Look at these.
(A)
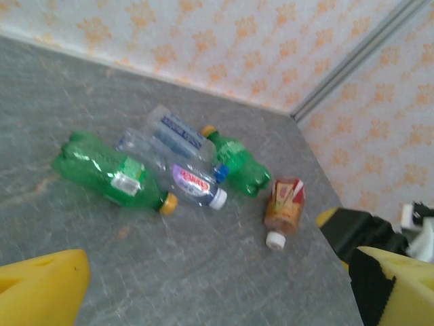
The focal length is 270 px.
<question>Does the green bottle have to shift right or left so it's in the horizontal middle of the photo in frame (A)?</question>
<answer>right</answer>
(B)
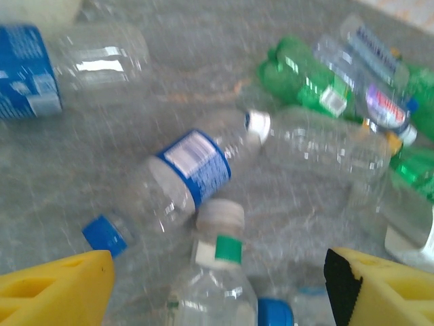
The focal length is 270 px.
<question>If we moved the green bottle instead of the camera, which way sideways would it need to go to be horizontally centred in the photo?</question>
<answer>left</answer>
